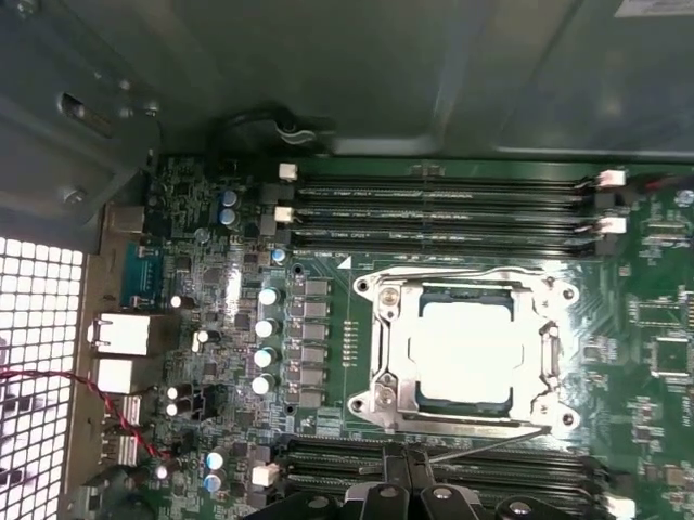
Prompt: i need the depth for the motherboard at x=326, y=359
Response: 20.3 centimeters

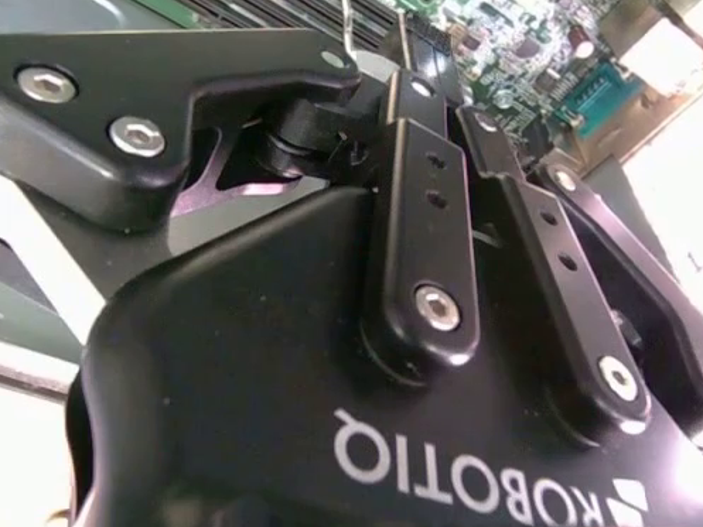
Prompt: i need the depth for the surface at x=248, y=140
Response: 10.4 centimeters

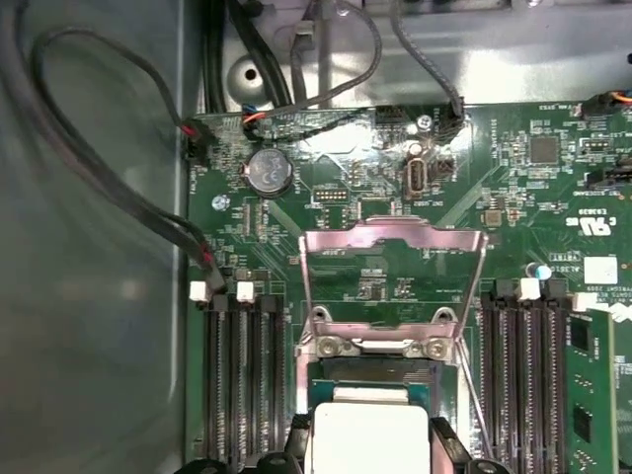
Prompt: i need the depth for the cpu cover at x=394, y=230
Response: 12.8 centimeters

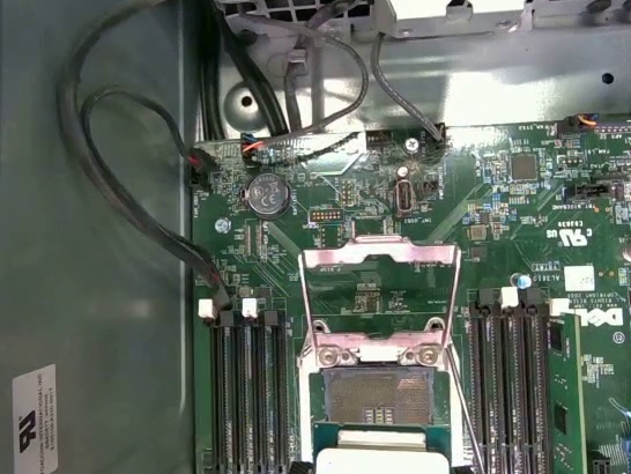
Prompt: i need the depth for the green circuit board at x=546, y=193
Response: 21.6 centimeters

